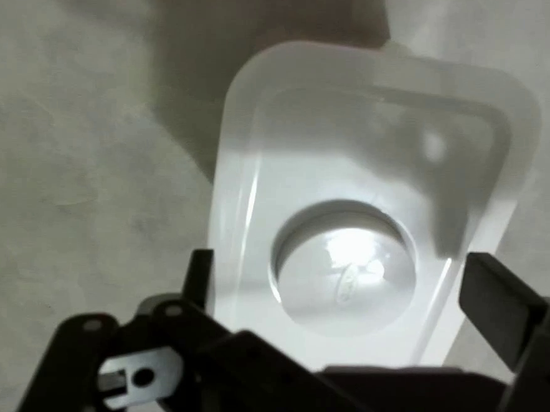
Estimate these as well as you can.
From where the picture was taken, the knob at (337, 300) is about 0.187 meters away.
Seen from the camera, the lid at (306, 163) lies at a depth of 0.161 meters.
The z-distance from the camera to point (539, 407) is 0.077 meters.
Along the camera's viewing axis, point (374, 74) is 0.148 meters out.
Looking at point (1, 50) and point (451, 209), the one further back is point (1, 50).
